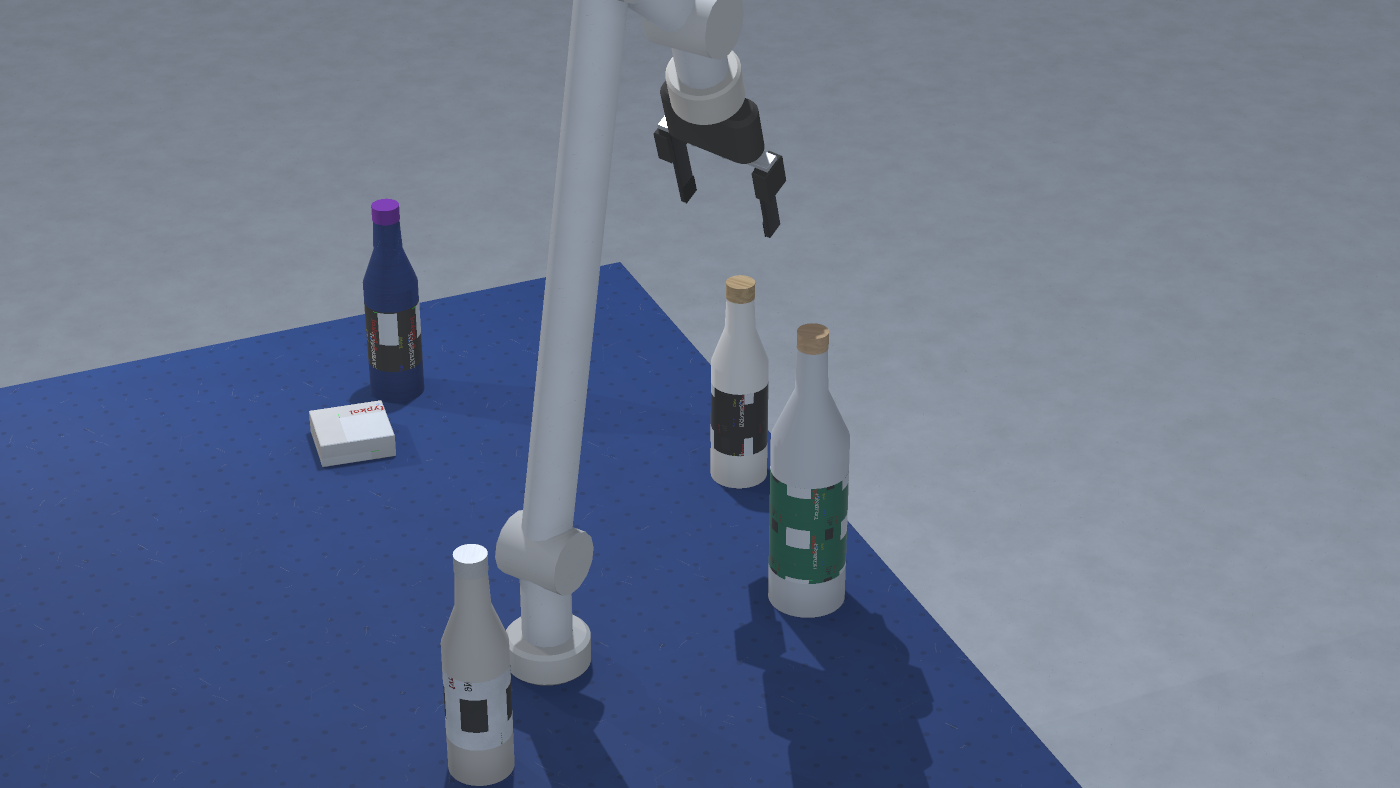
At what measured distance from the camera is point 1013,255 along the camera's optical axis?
4.89m

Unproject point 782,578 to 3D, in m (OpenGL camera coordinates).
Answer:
(0.080, -0.180, -2.583)

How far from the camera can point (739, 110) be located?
2.43m

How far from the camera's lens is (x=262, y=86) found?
553.4 cm

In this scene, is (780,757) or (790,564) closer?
(780,757)

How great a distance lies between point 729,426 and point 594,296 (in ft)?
1.40

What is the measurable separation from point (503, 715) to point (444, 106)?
324.2 centimetres

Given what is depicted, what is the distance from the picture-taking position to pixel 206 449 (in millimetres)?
2862

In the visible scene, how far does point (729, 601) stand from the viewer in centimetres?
261.9

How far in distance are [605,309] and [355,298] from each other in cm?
169.3

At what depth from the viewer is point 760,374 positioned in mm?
2734

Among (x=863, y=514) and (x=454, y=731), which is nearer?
(x=454, y=731)

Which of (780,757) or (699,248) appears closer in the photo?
(780,757)

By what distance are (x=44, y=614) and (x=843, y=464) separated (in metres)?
0.80

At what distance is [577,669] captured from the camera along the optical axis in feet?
8.21

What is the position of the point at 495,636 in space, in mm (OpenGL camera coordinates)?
(-178, -211, -2308)

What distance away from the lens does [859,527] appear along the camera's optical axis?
411.0 centimetres
